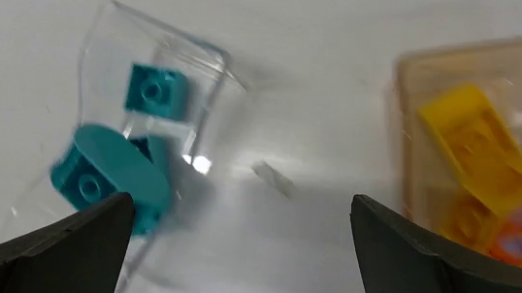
Query: Relative to my fingertips, how far to the side is the tan box at pixel (411, 109)?
Result: Right by 101mm.
Query: What's the distance from my viewpoint to the tan box at pixel (411, 109)?
Result: 232mm.
